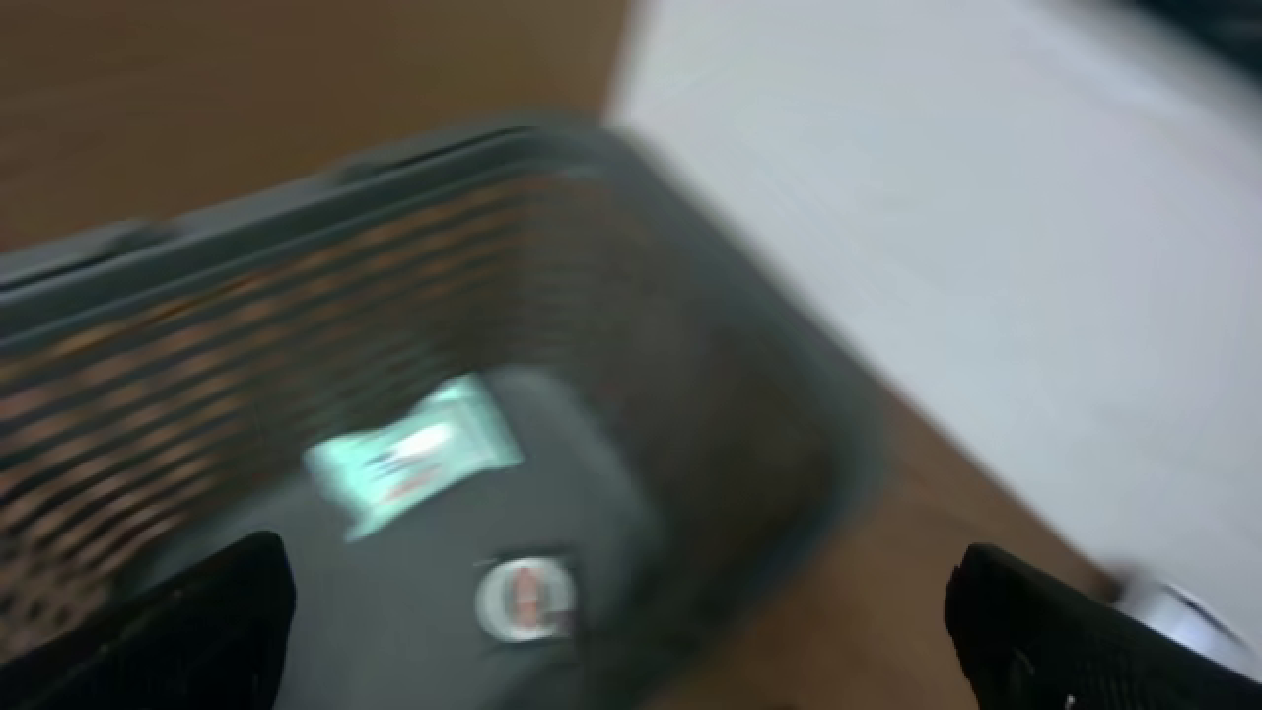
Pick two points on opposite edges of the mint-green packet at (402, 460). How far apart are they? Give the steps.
Real size ≈ 14.1 cm
Opposite edges: (329, 497), (497, 414)
Size in pixels = √((497 − 329)² + (497 − 414)²) = 187 px
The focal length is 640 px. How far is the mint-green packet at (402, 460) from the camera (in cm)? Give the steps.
Depth = focal length × real size / size in pixels = 640 × 14.1 / 187 = 48.3 cm
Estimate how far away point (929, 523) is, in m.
0.625
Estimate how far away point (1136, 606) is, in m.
0.572
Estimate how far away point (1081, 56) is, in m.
0.452
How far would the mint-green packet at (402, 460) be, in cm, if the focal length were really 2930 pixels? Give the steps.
Depth = focal length × real size / size in pixels = 2930 × 14.1 / 187 = 220.9 cm
